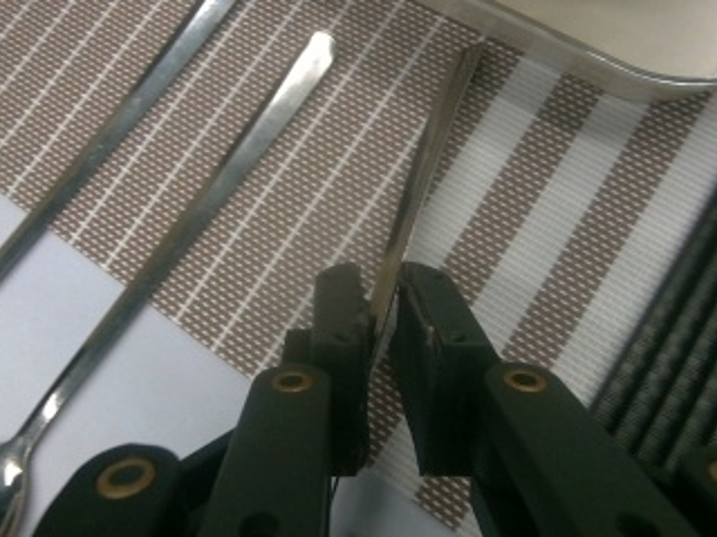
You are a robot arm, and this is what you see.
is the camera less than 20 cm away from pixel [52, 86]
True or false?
True
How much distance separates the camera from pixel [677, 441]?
10.8 cm
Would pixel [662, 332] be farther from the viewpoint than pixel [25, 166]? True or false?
False
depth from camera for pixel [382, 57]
13.5 cm
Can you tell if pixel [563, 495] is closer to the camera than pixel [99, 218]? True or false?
True
